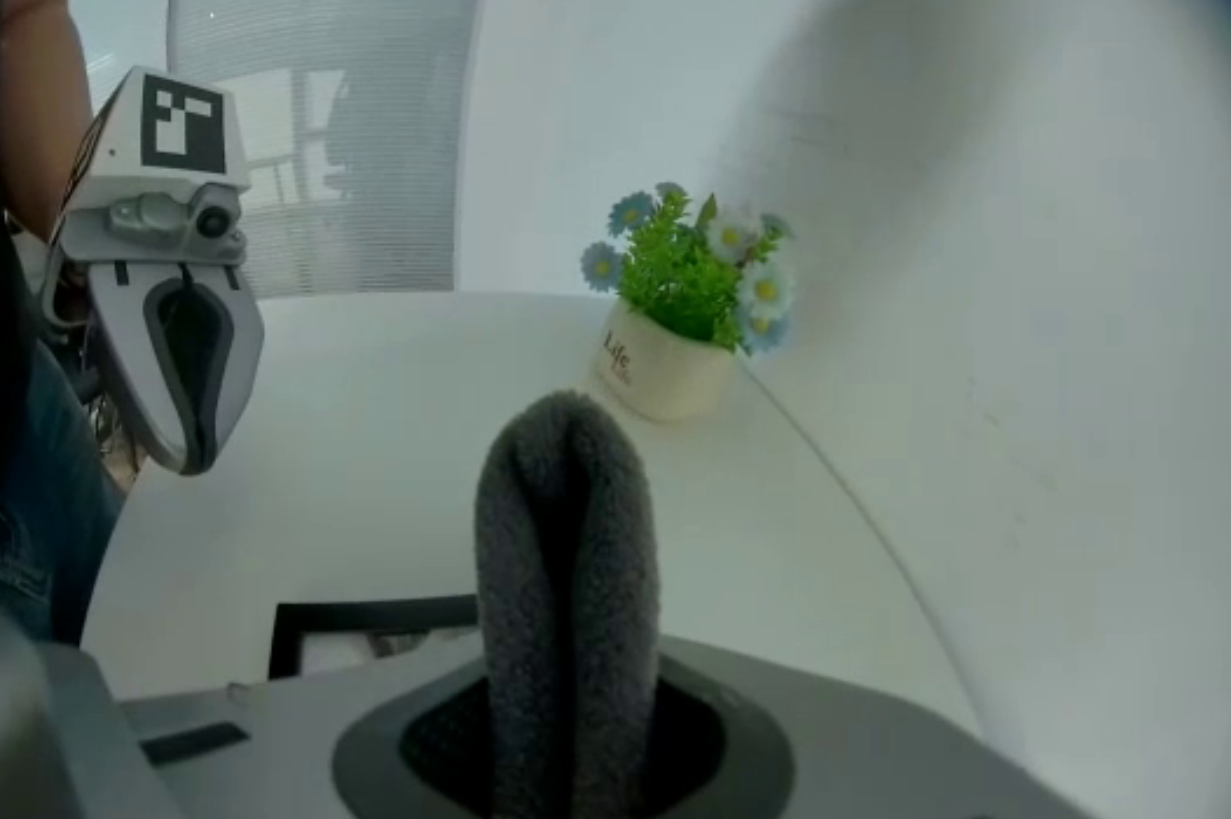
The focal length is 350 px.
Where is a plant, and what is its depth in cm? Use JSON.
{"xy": [707, 277], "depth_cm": 23.3}
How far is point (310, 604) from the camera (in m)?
0.139
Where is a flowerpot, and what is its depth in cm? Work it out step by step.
Pixel: (668, 377)
Endpoints: (638, 413), (676, 335)
Size in pixels = √((676 − 638)² + (413 − 335)²) = 87 px
Actual size ≈ 7.2 cm
Distance from the camera = focal length × actual size / size in pixels = 350 × 7.2 / 87 = 29.0 cm
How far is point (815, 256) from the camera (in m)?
0.296
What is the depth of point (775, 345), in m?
0.207
